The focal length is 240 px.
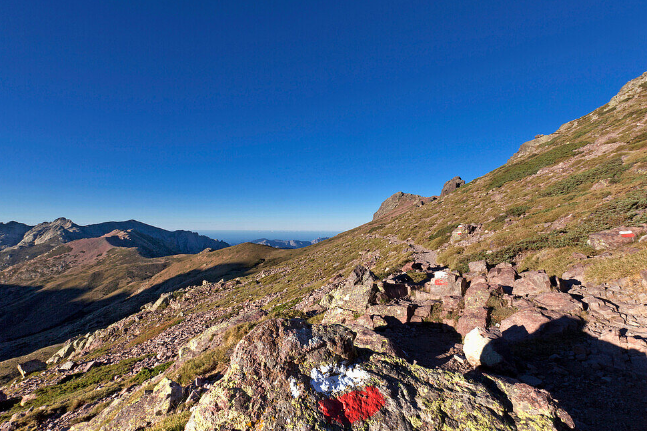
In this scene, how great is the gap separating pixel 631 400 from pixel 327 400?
9620 millimetres

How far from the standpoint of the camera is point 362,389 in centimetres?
559

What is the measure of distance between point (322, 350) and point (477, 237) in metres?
34.3

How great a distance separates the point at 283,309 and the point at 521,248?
78.5 ft

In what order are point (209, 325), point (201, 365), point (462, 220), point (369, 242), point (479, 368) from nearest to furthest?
point (479, 368) < point (201, 365) < point (209, 325) < point (462, 220) < point (369, 242)

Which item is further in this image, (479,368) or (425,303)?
(425,303)

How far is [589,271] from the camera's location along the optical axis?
13678 mm

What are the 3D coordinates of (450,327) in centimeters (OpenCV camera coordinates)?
(737, 655, 1417)

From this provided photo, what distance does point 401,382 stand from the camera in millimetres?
5853

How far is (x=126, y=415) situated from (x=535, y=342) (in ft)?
54.4

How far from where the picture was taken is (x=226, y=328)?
1829cm

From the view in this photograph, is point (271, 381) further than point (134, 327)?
No

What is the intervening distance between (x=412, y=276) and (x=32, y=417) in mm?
26153

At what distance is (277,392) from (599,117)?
108 meters

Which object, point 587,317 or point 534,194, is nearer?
point 587,317

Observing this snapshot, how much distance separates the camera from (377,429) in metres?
4.90

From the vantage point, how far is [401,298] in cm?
1826

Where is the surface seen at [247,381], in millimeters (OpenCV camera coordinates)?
(-1791, 3857, 5621)

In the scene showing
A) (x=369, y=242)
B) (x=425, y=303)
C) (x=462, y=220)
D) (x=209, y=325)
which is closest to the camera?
(x=425, y=303)

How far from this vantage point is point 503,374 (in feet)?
31.4

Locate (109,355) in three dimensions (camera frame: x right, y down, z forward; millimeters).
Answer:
(-27808, 18070, 30921)

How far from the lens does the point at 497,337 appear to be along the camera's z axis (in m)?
10.2

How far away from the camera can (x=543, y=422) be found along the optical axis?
5.17 metres
